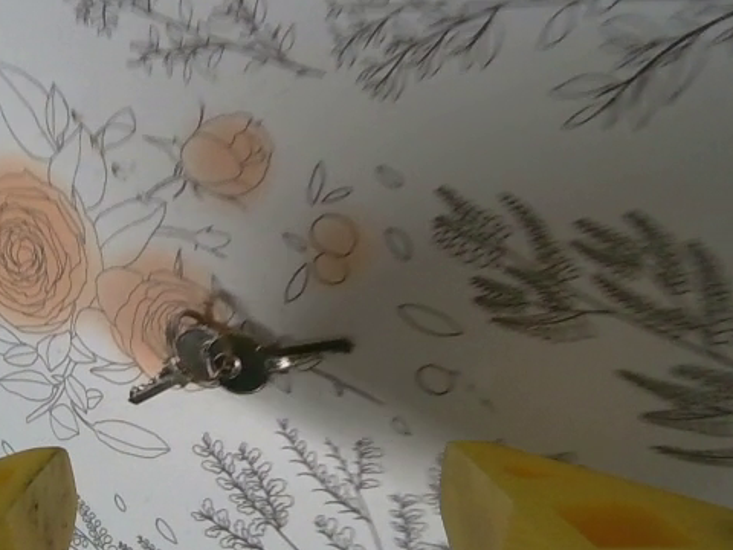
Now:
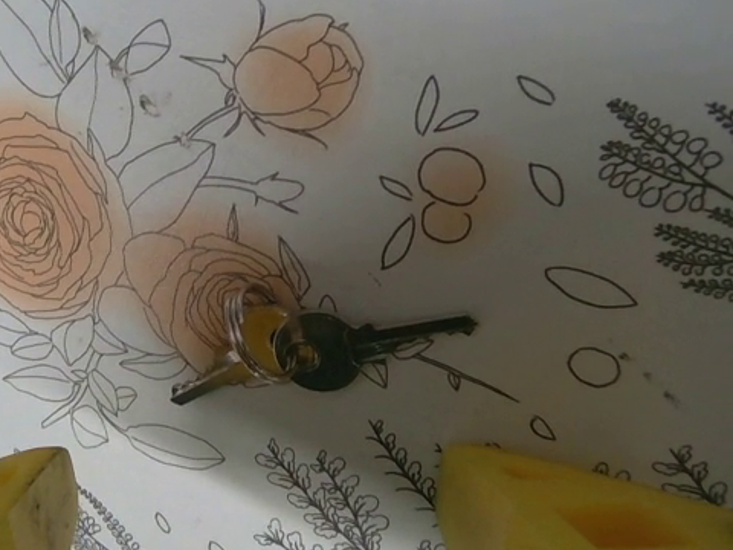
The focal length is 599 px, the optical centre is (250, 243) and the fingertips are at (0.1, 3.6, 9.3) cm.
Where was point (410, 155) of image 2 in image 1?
[304, 218]
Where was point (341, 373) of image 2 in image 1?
[255, 380]
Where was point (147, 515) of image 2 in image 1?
[108, 497]
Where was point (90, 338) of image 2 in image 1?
[68, 349]
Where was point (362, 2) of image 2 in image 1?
[272, 106]
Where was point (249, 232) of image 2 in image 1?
[190, 270]
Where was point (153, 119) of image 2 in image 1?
[121, 182]
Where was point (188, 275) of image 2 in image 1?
[144, 302]
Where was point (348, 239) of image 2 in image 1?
[262, 278]
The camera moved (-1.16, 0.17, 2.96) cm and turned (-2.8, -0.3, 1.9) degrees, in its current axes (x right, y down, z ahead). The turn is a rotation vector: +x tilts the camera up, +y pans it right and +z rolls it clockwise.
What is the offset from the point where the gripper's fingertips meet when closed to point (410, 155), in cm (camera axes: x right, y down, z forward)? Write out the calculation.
Match in image 1: (304, 218)
Lens distortion: small
Corrected for the turn = (304, 218) rotated by (2.8, 0.3, -1.9) degrees = (306, 187)
Shift in x = 306 - 410 = -104 px
Pixels from centre = 306 - 250 = 56 px
Depth = (focal length * move right - pixels from centre * move ahead) / shift = (599 * (-1.16) - 56 * 2.96) / (-104) = (-694.84 - 165.76) / (-104) = -860.6 / (-104) = 8.3 cm
Right of the camera = (x - centre x) * depth / focal length = (410 - 250) * 8.3 / 599 = 2.2 cm
Down from the camera = (y - centre y) * depth / focal length = (155 - 243) * 8.3 / 599 = -1.2 cm
Offset = (right, down, depth) - fingertips = (2.2, -1.2, 8.3) - (0.1, 3.6, 9.3) = (2.1, -4.8, -1.0) cm
Between the fingers? no
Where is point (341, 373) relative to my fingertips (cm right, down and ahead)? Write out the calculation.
Match in image 1: (255, 380)
Lens distortion: small
Corrected for the turn = (255, 380) rotated by (2.8, 0.3, -1.9) degrees = (262, 349)
Shift in x = 262 - 341 = -79 px
Pixels from centre = 262 - 250 = 12 px
Depth = (focal length * move right - pixels from centre * move ahead) / shift = (599 * (-1.16) - 12 * 2.96) / (-79) = (-694.84 - 35.52) / (-79) = -730.36 / (-79) = 9.2 cm
Right of the camera = (x - centre x) * depth / focal length = (341 - 250) * 9.2 / 599 = 1.4 cm
Down from the camera = (y - centre y) * depth / focal length = (373 - 243) * 9.2 / 599 = 2.0 cm
Offset = (right, down, depth) - fingertips = (1.4, 2.0, 9.2) - (0.1, 3.6, 9.3) = (1.3, -1.6, -0.1) cm
Between the fingers? maybe
